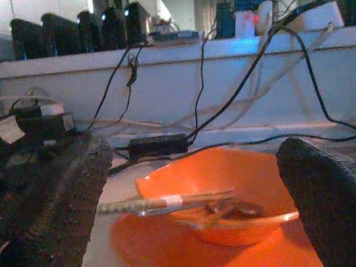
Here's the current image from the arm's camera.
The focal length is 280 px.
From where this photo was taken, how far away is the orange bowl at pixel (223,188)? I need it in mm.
361 mm
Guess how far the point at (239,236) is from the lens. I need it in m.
0.249 m
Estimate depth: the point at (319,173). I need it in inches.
3.0 in
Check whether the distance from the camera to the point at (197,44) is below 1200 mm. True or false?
true
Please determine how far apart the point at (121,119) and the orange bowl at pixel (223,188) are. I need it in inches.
14.0 in
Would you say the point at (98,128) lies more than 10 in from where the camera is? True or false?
true
